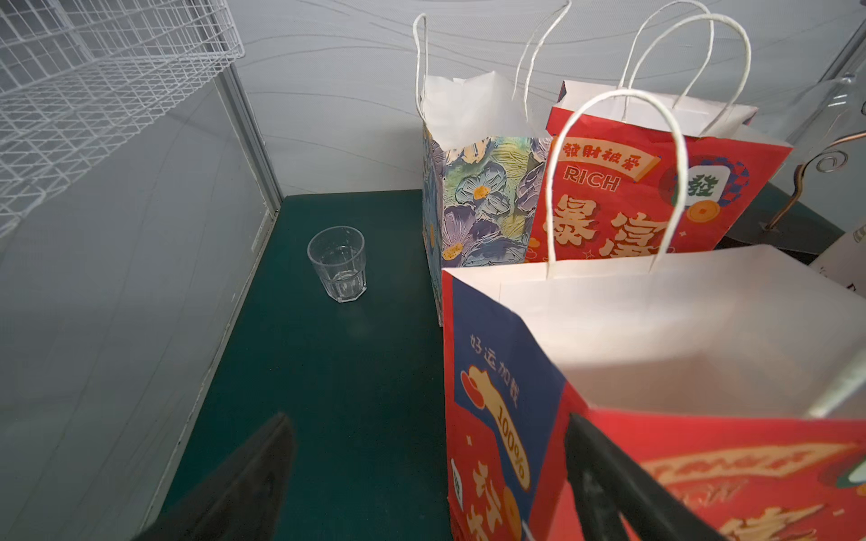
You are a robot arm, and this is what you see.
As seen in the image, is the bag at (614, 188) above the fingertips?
Yes.

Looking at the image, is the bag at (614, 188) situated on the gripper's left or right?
Right, as far as I can tell.

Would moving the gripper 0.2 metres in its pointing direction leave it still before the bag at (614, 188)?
Yes.

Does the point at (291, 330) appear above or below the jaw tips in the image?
In the image, the point at (291, 330) is above the jaw tips.

